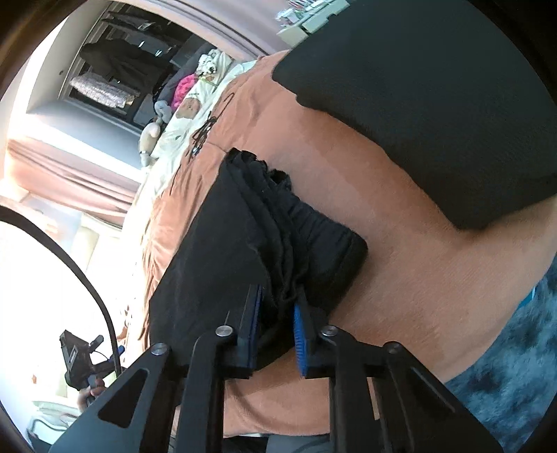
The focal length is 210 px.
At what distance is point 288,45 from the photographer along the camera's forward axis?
1.106 meters

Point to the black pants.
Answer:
(244,250)

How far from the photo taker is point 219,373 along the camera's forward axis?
0.054m

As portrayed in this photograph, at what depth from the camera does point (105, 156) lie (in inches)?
53.12

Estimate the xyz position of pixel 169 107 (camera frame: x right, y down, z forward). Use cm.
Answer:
(-68.6, -82.2, 115.1)

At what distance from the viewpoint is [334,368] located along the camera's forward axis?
0.189 feet

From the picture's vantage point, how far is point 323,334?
2.78 inches

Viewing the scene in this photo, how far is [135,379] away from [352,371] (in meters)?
0.065

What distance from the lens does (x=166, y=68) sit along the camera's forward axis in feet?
4.273

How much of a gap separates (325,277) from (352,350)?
0.203ft

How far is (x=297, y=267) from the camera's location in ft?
0.402

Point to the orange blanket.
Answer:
(400, 278)

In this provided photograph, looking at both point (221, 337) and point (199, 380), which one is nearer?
point (199, 380)

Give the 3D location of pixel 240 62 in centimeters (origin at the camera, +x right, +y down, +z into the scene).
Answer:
(-22.6, -114.2, 114.4)

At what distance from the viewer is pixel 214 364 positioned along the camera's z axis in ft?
0.183

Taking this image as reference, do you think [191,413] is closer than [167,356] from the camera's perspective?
Yes

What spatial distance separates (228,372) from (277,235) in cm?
8.3
